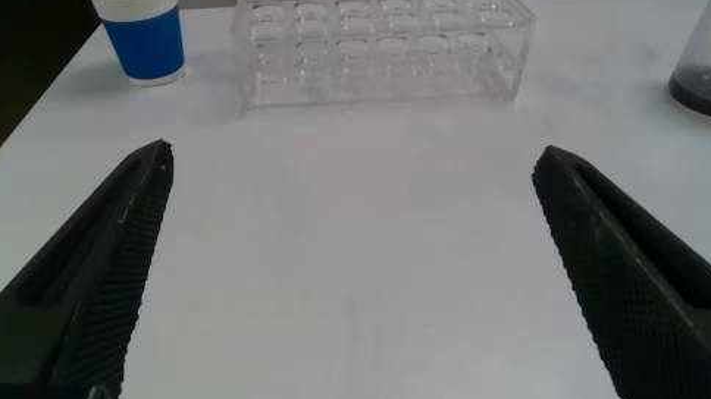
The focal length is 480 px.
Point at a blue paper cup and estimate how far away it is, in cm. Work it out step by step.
Position in the image: (138, 15)
Opposite edges: (111, 40), (178, 13)
Apparent size = √((178 − 111)² + (40 − 13)²) = 72 px
Real size ≈ 6.5 cm
Depth = focal length × real size ÷ apparent size = 480 × 6.5 ÷ 72 = 43.3 cm
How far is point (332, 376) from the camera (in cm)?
23.2
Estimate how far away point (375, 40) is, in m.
0.380
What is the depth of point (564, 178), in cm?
10.5
